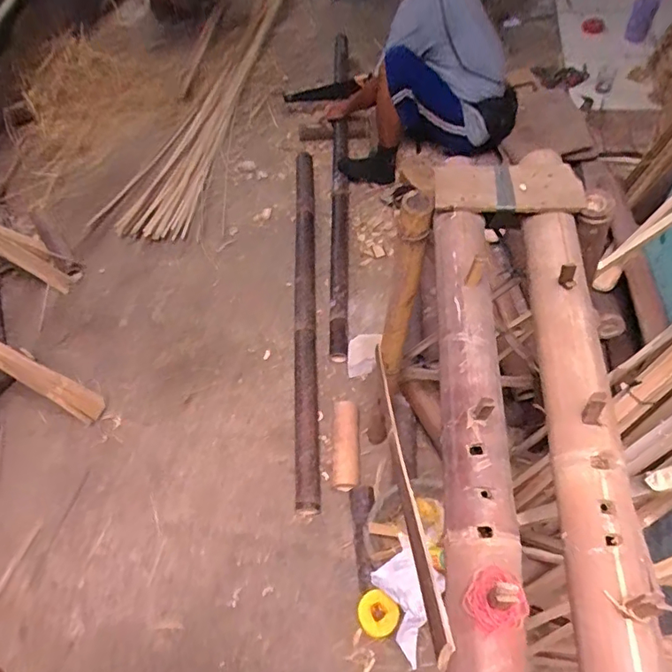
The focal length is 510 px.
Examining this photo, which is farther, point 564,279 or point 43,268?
point 43,268

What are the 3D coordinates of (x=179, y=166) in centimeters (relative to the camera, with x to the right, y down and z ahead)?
(-75.4, -81.4, 247.4)

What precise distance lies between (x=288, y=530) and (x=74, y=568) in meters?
0.56

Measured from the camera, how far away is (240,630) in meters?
1.23

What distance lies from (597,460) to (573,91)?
7.510 feet

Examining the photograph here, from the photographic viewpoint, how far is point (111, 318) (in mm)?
1722

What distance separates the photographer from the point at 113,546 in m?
1.35

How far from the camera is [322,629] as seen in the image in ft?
3.99

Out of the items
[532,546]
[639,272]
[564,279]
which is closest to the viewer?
[564,279]

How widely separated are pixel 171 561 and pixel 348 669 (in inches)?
19.93

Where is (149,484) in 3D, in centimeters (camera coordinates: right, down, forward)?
(-51.2, 40.8, 141.7)

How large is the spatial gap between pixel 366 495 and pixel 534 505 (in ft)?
1.42

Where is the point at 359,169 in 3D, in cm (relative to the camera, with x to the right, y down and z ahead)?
(10.3, -73.4, 226.8)

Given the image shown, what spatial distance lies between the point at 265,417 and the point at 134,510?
0.43 metres

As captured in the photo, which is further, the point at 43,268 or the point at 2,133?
the point at 2,133

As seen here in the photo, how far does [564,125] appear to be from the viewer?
1.94m

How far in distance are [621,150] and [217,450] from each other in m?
1.90

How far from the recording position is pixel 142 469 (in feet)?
4.74

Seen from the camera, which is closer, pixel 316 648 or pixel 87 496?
pixel 316 648

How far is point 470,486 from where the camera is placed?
49.5 cm

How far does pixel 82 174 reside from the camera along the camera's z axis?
7.099 ft

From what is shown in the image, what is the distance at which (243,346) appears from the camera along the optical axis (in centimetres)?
175.7

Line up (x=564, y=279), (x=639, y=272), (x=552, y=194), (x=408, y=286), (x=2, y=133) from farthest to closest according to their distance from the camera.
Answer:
(x=2, y=133)
(x=639, y=272)
(x=408, y=286)
(x=552, y=194)
(x=564, y=279)
